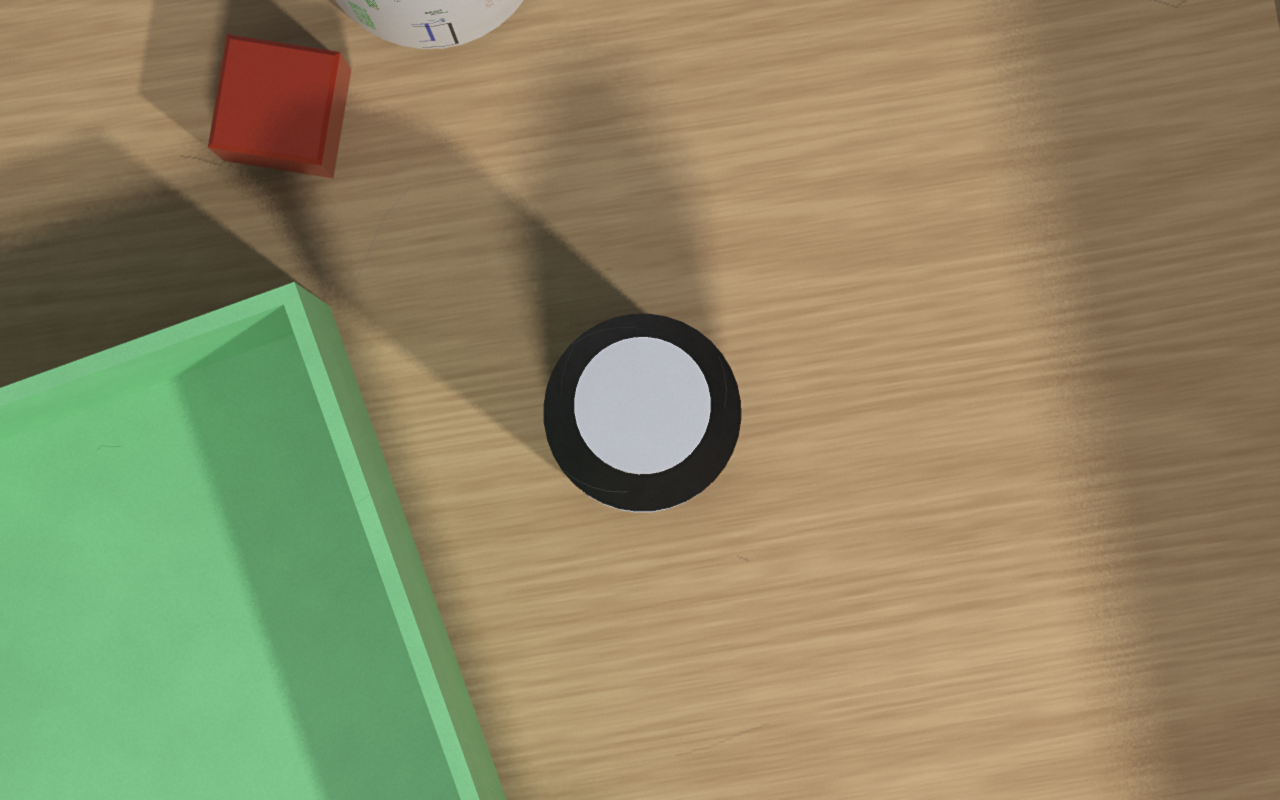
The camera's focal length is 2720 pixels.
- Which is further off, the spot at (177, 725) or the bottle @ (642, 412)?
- The spot at (177, 725).
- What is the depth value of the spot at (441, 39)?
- Approx. 71.7 cm.
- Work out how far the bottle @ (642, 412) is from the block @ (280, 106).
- Approx. 16.3 cm.
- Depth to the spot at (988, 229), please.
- Approx. 73.4 cm.
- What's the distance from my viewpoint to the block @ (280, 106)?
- Approx. 70.5 cm.
